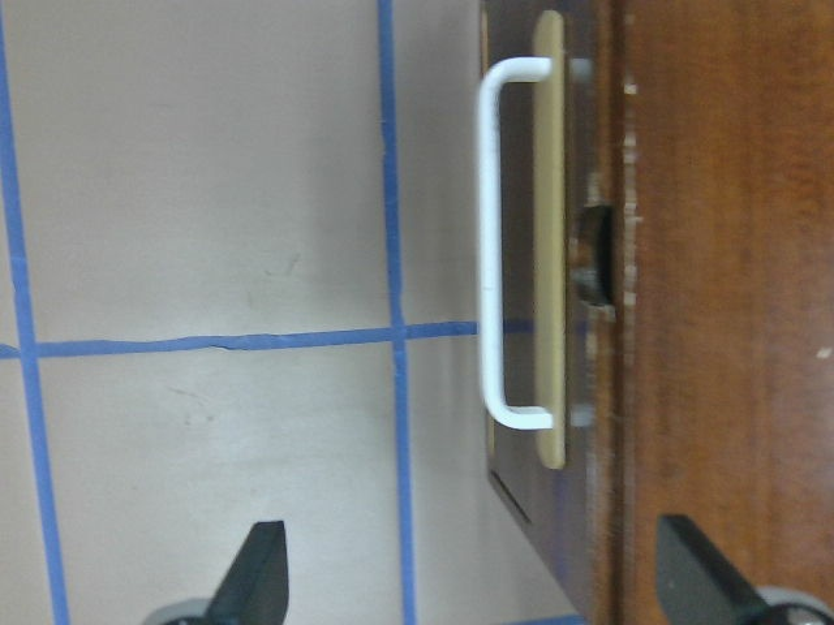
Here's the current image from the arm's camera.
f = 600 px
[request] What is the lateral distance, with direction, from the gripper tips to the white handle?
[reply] Right 3.2 cm
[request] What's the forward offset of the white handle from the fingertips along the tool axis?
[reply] 12.4 cm
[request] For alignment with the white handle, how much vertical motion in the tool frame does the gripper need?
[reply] Up 15.3 cm
